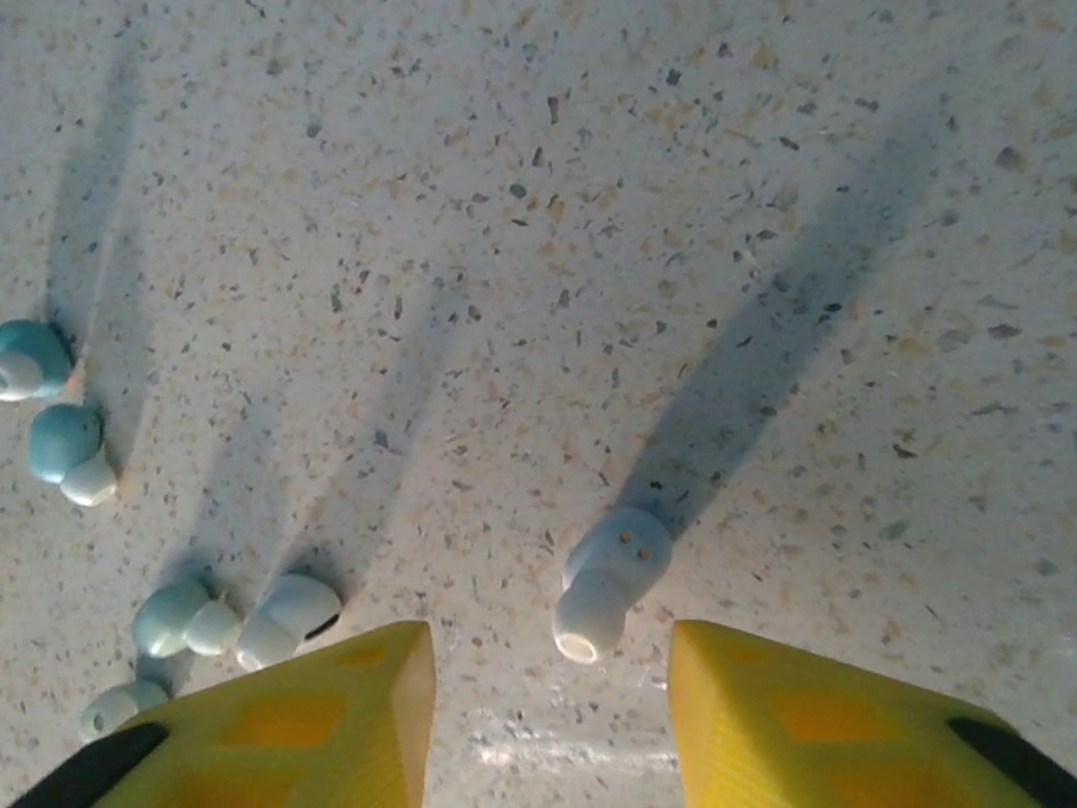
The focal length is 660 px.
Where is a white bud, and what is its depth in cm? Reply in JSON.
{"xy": [288, 621], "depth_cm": 14.0}
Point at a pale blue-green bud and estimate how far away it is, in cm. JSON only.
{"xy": [177, 618], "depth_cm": 15.7}
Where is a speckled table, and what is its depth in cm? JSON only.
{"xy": [673, 202], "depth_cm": 11.2}
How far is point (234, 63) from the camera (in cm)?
14.6
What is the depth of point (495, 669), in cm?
13.7
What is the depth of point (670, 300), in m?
0.115
